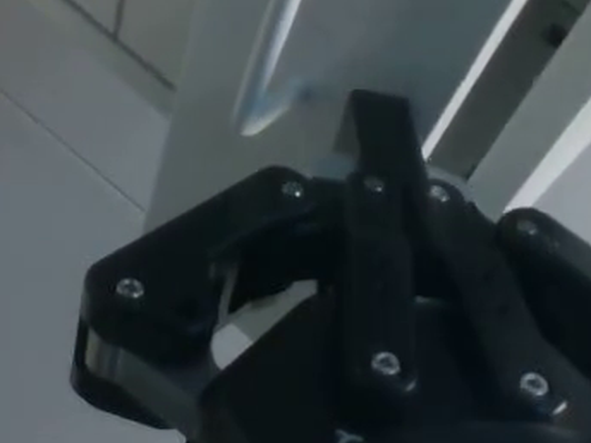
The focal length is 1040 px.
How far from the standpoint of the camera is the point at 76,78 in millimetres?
1255

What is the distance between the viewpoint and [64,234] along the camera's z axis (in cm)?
121.5

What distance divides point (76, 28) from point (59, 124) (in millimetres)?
816

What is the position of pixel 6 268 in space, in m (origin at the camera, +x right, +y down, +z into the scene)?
(-0.340, 0.055, 1.211)

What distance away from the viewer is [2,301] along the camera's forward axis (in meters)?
1.20

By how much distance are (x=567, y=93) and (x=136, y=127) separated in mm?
964

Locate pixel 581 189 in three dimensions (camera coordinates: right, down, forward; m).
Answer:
(0.314, -0.034, 1.182)

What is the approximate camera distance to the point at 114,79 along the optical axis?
49.20 inches

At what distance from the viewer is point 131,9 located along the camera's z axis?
1.384 ft

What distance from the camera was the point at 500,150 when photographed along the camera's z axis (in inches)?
13.42

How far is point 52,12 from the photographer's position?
0.46 metres

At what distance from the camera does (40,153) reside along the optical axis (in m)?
1.24

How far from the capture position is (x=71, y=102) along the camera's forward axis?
1249 mm

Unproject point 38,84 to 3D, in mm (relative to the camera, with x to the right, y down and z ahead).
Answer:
(-309, -165, 1258)
